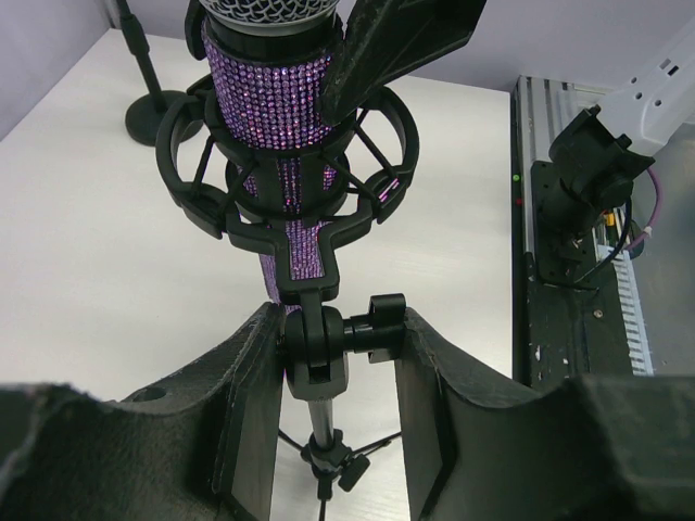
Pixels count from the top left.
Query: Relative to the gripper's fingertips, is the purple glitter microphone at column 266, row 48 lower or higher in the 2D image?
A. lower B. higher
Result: B.
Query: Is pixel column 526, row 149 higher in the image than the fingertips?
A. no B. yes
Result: B.
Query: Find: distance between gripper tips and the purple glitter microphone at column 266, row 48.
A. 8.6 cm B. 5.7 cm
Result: A.
